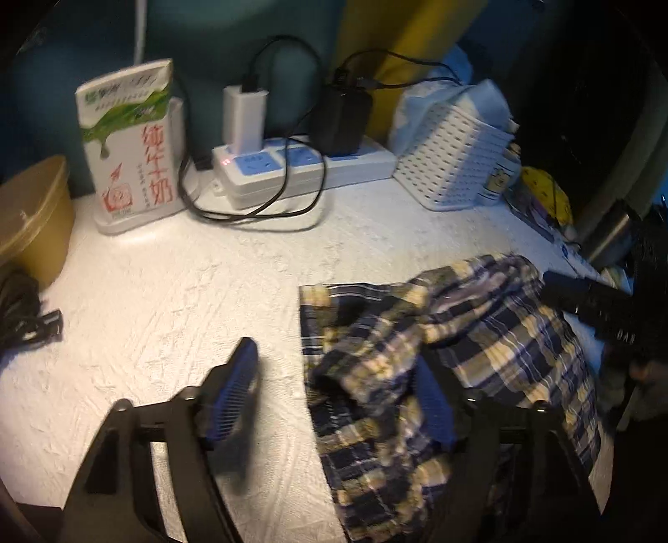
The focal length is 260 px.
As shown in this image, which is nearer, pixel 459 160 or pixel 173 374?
pixel 173 374

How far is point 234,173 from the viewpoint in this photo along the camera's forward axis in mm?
176

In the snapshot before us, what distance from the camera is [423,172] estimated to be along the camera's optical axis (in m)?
0.239

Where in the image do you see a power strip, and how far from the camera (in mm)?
(301,167), 198 mm

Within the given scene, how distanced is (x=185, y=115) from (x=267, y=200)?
0.373 ft

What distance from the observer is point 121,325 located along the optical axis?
11.1 cm

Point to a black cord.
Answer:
[21,318]

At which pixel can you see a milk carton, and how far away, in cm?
(130, 142), 10.7 cm

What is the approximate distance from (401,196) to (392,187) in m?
0.016

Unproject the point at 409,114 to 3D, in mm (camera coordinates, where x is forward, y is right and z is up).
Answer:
(212, 78, 162)

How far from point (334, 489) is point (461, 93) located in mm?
304

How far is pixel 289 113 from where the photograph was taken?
0.196 meters

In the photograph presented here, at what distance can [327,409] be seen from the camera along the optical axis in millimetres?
109

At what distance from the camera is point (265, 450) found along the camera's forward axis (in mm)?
101

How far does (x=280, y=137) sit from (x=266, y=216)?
0.096 m

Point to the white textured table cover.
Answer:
(167, 301)

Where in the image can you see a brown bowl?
[29, 213]

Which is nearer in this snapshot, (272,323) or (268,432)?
(268,432)

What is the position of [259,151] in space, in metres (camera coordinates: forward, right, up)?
(0.199, -0.063, 0.108)

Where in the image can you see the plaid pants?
[385, 360]

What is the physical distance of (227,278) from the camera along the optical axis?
0.152 m

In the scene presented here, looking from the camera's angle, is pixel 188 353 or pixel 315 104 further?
pixel 315 104

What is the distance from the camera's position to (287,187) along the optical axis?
198mm
